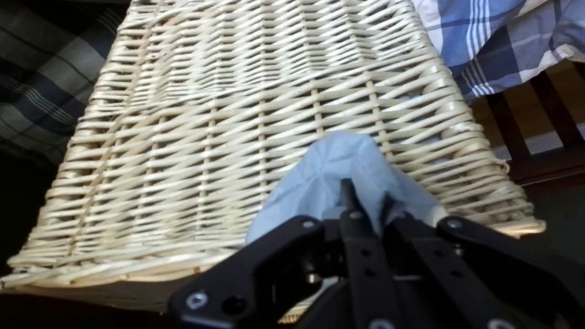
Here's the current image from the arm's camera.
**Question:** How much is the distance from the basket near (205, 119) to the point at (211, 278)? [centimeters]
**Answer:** Approx. 22.3 cm.

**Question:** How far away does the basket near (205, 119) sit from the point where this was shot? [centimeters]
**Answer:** Approx. 29.6 cm.

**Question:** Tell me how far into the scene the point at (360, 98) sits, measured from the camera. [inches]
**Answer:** Approx. 11.3 in.

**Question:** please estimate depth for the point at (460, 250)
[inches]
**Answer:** Approx. 4.5 in.

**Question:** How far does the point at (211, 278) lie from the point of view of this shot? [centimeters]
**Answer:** Approx. 9.3 cm.

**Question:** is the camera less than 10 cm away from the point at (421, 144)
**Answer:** No.

